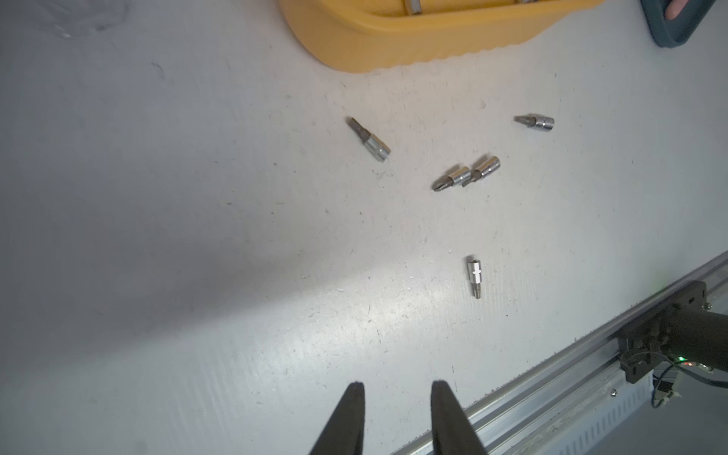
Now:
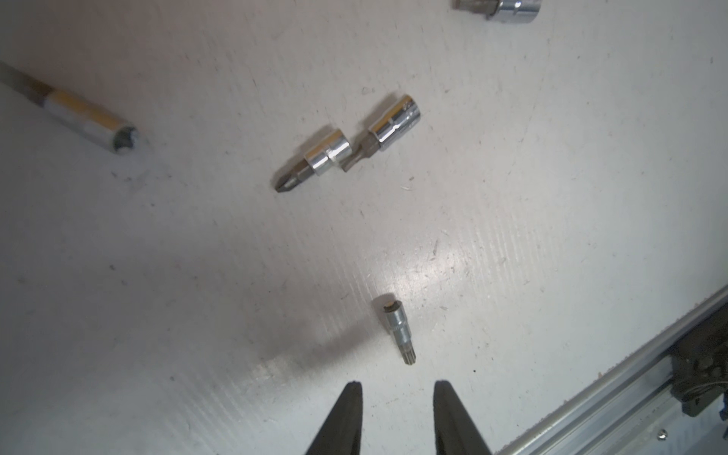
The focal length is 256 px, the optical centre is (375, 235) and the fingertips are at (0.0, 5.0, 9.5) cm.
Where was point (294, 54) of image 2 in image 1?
[449, 130]
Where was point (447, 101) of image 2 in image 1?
[507, 161]
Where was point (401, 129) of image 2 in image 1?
[491, 171]
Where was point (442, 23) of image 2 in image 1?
[508, 126]
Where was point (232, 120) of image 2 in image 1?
[420, 155]
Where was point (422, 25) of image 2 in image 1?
[500, 126]
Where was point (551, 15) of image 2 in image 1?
[556, 129]
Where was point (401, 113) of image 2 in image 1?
[492, 164]
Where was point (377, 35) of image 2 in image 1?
[482, 128]
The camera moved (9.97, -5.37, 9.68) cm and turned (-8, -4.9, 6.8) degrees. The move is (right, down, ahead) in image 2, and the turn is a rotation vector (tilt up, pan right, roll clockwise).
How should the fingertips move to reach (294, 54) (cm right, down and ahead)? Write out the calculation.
Same point in image 1: (449, 130)
Lens distortion: small
Corrected for the turn = (449, 130) rotated by (8, 4.9, -6.8) degrees = (463, 71)
Disparity in x = 463 - 294 = 169 px
Pixels from centre = 463 - 375 = 88 px
Depth = (focal length * move right - pixels from centre * move ahead) / disparity = (256 * 9.97 - 88 * 9.68) / 169 = (2552.32 - 851.84) / 169 = 1700.48 / 169 = 10.1 cm
Right of the camera ≈ -3.2 cm
Down from the camera ≈ -6.8 cm
Offset = (right, down, depth) - fingertips = (-3.2, -6.8, 10.1) - (0.0, 5.0, 9.5) = (-3.2, -11.8, 0.6) cm
Would the fingertips close on that exact spot? no
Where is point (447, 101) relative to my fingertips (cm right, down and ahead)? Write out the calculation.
Same point in image 1: (507, 161)
Lens distortion: small
Corrected for the turn = (507, 161) rotated by (8, 4.9, -6.8) degrees = (532, 97)
Disparity in x = 532 - 447 = 85 px
Pixels from centre = 532 - 375 = 157 px
Depth = (focal length * move right - pixels from centre * move ahead) / disparity = (256 * 9.97 - 157 * 9.68) / 85 = (2552.32 - 1519.76) / 85 = 1032.56 / 85 = 12.1 cm
Right of the camera ≈ 3.4 cm
Down from the camera ≈ -6.0 cm
Offset = (right, down, depth) - fingertips = (3.4, -6.0, 12.1) - (0.0, 5.0, 9.5) = (3.4, -11.0, 2.6) cm
Would the fingertips close on that exact spot? no
